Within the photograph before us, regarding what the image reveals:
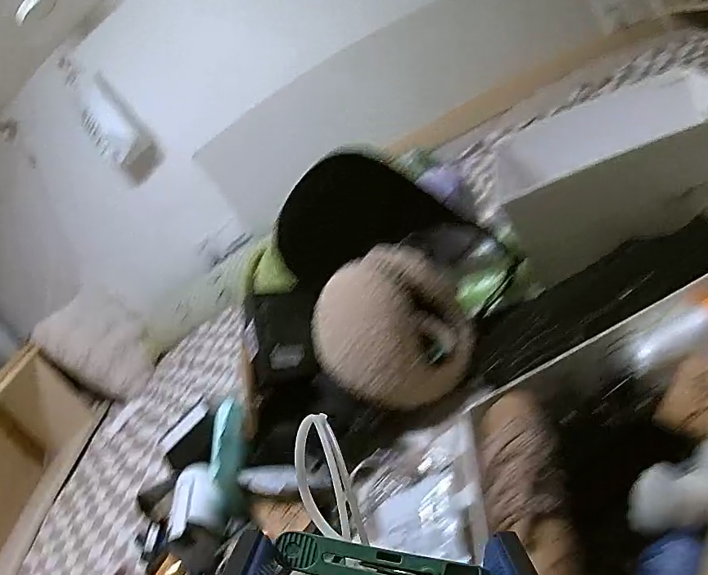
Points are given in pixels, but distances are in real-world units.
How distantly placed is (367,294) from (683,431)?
0.943 feet

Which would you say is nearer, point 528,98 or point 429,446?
point 429,446

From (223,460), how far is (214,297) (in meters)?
0.919

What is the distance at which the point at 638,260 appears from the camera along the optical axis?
41.2 cm

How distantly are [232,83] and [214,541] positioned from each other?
1.177 m

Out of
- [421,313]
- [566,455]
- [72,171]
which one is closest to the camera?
[566,455]

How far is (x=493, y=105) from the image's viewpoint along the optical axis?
128.9cm

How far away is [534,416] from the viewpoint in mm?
311

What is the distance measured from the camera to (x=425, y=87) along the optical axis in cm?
128.7

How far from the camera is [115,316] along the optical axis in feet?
4.434

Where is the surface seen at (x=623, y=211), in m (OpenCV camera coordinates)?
(0.254, -0.086, 0.437)

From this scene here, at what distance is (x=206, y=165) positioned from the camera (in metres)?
1.355

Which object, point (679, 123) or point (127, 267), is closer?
point (679, 123)

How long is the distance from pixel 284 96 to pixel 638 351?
119.6 centimetres

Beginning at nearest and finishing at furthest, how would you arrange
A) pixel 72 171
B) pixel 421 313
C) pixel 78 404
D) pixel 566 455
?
pixel 566 455, pixel 421 313, pixel 78 404, pixel 72 171

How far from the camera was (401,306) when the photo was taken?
17.51 inches

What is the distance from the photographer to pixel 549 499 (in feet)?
0.798

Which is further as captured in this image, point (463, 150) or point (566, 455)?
point (463, 150)

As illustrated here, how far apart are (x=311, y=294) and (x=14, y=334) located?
1.497 meters

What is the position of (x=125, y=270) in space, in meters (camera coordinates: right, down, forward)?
(-0.697, -0.083, 1.453)

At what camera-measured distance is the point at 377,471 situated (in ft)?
1.346

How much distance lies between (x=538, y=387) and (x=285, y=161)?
1141mm

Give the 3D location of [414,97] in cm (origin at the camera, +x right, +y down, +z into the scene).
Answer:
(15.3, -52.1, 129.7)
